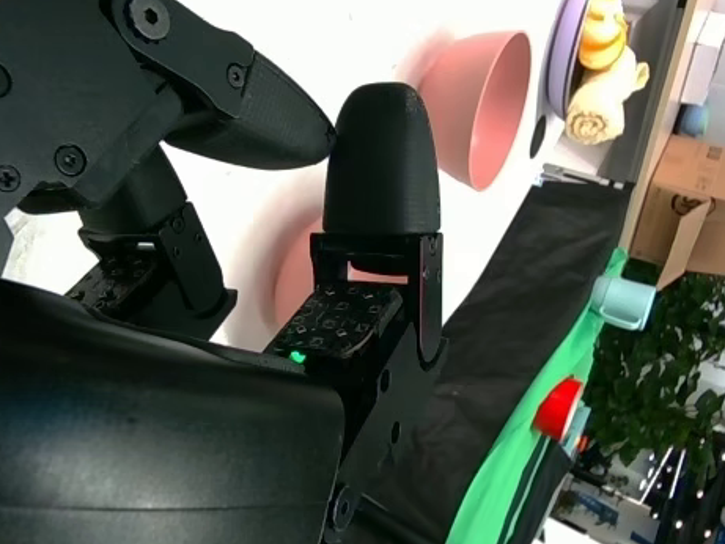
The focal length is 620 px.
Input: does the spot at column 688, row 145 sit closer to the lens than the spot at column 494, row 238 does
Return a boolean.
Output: false
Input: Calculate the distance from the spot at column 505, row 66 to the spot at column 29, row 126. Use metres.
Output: approximately 0.431 meters
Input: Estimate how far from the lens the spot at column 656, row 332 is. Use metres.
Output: approximately 3.534 meters
